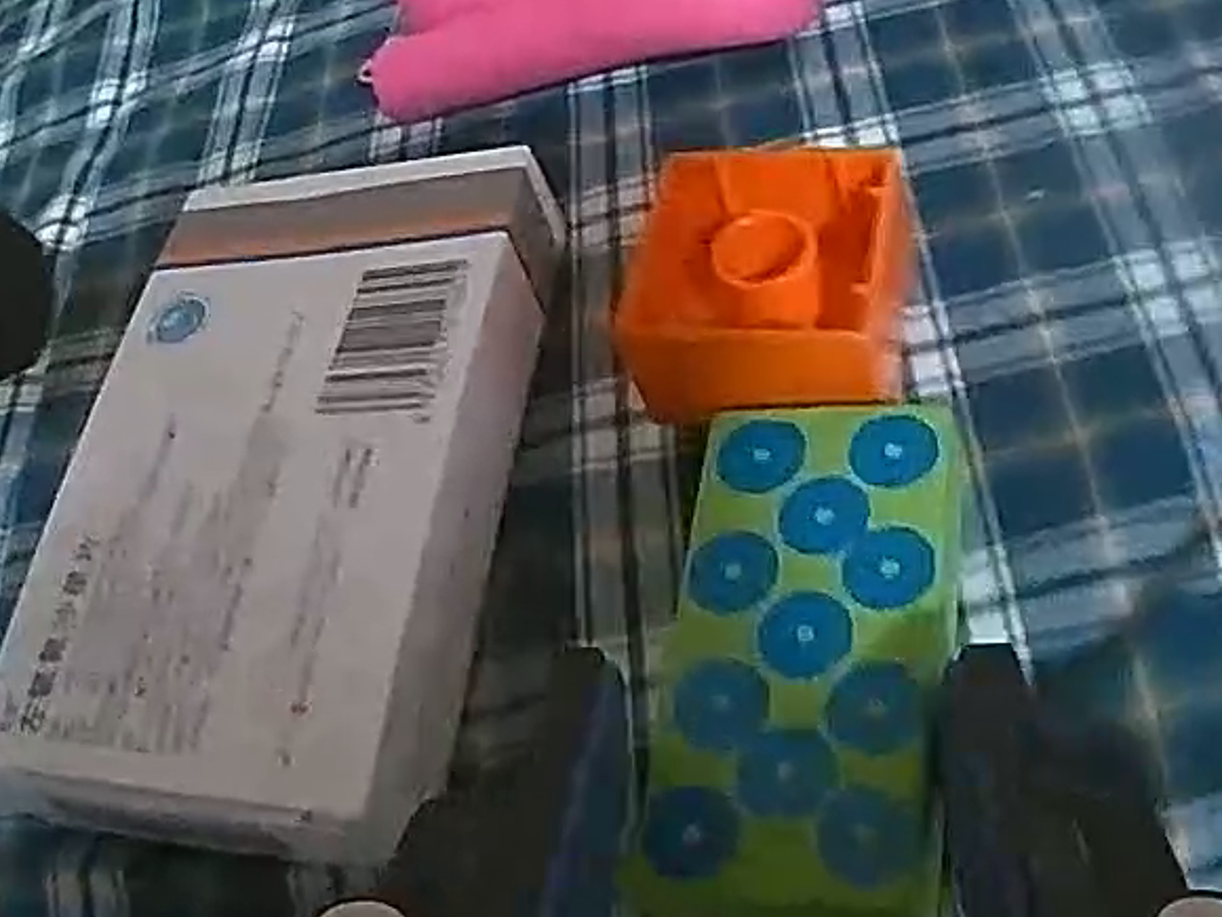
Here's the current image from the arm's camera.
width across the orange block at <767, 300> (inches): 1.4
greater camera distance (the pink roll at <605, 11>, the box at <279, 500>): pink roll
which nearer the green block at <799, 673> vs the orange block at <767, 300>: green block
